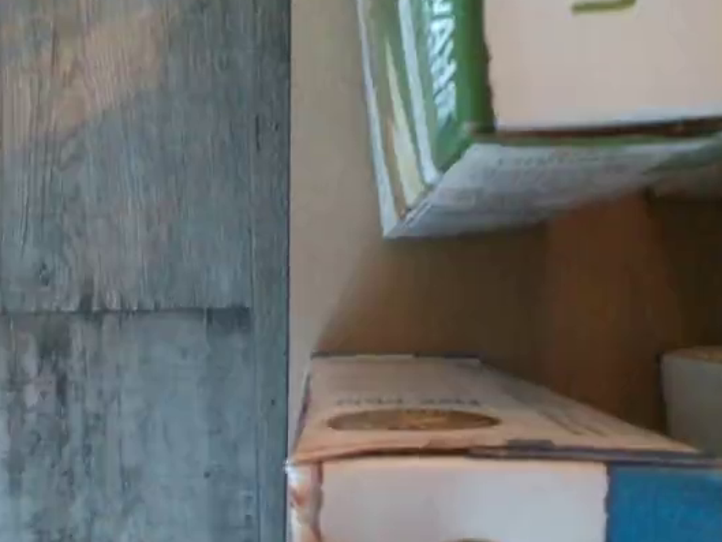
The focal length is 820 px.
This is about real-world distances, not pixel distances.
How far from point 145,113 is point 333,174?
5.16 inches

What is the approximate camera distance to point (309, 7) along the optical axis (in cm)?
32.4

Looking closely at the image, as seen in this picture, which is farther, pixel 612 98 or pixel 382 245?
pixel 382 245

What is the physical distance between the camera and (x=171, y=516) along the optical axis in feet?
1.294

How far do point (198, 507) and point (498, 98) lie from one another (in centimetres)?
32.4

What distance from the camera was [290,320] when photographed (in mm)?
321

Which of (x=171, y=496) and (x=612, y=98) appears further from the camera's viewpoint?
(x=171, y=496)

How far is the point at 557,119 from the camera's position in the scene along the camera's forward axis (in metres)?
0.119

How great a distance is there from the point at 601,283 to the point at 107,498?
25.1cm

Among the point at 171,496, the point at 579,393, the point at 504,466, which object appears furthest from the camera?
the point at 171,496

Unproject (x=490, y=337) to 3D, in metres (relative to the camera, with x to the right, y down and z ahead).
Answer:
(0.050, 0.026, 0.317)

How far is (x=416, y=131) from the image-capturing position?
0.167 m

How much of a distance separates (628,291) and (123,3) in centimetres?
27.3

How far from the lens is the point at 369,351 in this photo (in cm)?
31.7

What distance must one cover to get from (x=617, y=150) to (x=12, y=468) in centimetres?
35.7

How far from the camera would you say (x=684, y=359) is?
291mm

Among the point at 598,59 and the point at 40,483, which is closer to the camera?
the point at 598,59

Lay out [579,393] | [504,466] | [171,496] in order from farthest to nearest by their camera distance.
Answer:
[171,496], [579,393], [504,466]

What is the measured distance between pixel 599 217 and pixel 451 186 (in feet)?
0.559

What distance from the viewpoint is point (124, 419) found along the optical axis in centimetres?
39.7

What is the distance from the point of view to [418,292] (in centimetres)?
31.8

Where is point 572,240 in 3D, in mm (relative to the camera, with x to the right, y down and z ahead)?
(82, -12, 319)

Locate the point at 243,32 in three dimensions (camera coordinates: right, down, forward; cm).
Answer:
(-5.7, -11.5, 40.6)
